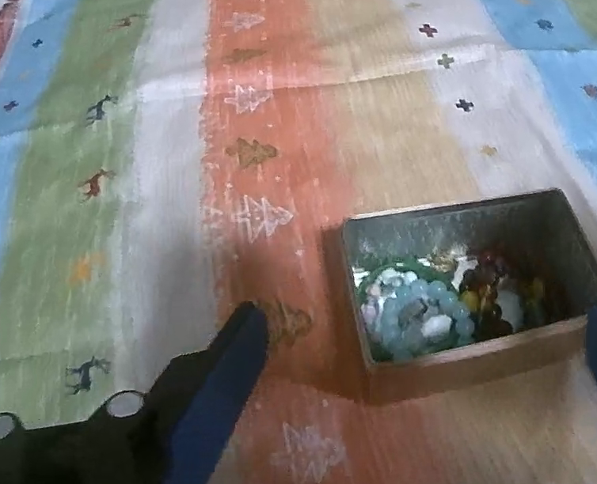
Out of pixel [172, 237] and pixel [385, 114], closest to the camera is pixel [172, 237].
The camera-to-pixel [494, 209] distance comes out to 27.7 centimeters.
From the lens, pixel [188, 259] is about 32.9 centimeters away.
